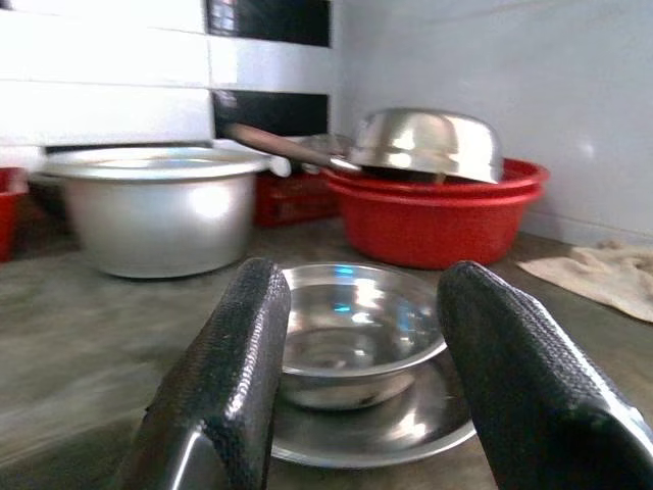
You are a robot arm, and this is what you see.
How far from the camera would you say the spot at pixel column 288, row 262 is in meters? Answer in a sentence.
I'd say 0.503 metres.
Quick one: depth of the shallow steel plate in meters? Tell me briefly. Not visible? Then just say 'None'.
Approximately 0.223 metres.
What's the distance between the spot at pixel column 585, row 231 and the small shiny steel bowl located at column 352, row 332 in meters? Answer in a sentence. Not visible? Then just say 'None'.
It's about 0.418 metres.
the depth at the spot at pixel column 500, row 249 in meters? Answer in a sentence.
It's about 0.483 metres away.
